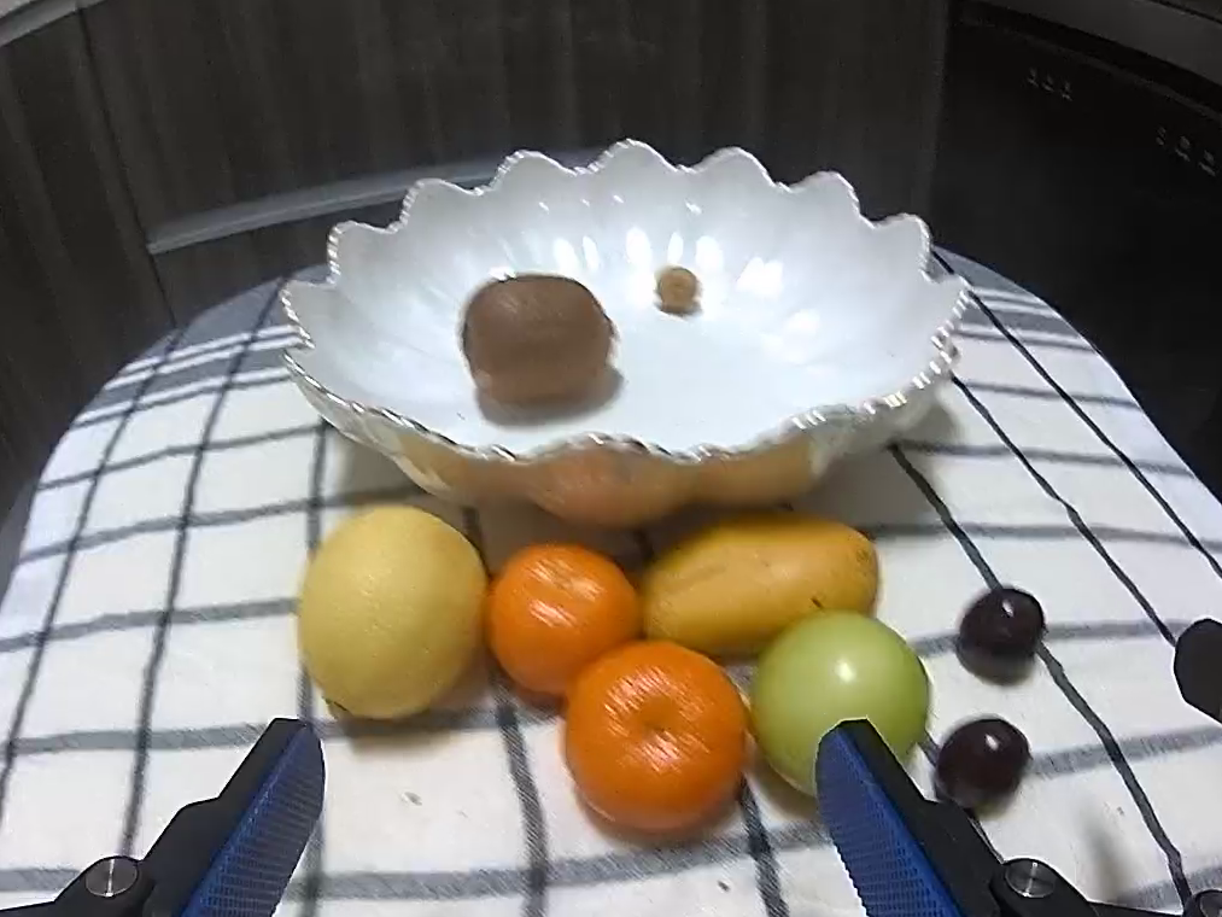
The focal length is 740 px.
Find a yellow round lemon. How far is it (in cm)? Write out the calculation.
Position in the image: (392, 589)
Endpoints: (380, 718), (399, 505)
Span in pixels = √((399 − 380)² + (718 − 505)²) = 214 px
Physical span ≈ 6.1 cm
Distance = focal length × physical span / span in pixels = 740 × 6.1 / 214 = 21.1 cm
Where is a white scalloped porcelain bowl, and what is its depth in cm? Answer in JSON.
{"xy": [814, 344], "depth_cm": 33.3}
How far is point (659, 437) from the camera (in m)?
0.297
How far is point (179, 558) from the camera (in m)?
0.274
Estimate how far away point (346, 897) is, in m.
0.175
